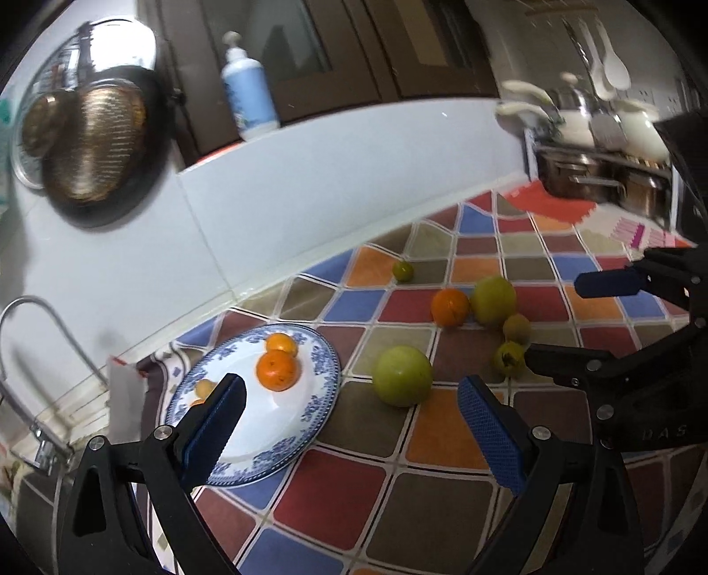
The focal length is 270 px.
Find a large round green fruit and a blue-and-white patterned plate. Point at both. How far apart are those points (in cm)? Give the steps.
Large round green fruit: pixel (402, 374), depth ≈ 19.4 cm
Blue-and-white patterned plate: pixel (276, 426), depth ≈ 22.1 cm
Offset in the image plane ≈ 12.0 cm
Depth offset = 22.1 - 19.4 = 2.7 cm
Distance = √(offset in the image plane² + depth offset²) = √(12.0² + 2.7²) = 12.3 cm
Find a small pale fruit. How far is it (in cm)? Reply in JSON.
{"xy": [517, 328], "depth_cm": 21.1}
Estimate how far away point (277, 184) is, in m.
0.342
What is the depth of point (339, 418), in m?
0.216
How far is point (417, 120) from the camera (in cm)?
38.3
